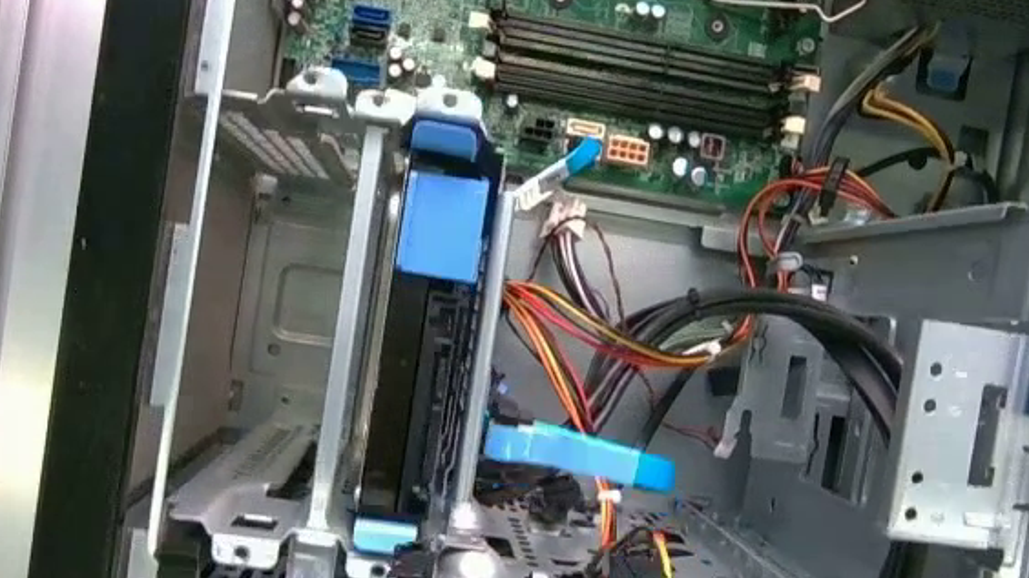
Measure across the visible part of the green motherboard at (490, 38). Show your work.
True size ≈ 24.7 cm
Endpoints: (287, 38), (818, 38)
Size in pixels = 818 - 287 = 531 px
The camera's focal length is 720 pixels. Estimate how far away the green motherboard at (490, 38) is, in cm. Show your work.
Distance from the camera = focal length × true size / size in pixels = 720 × 24.7 / 531 = 33.5 cm
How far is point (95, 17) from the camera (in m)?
0.331
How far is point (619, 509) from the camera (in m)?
0.340
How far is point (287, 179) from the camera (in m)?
0.332
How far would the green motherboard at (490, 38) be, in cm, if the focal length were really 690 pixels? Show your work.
Distance from the camera = focal length × true size / size in pixels = 690 × 24.7 / 531 = 32.1 cm
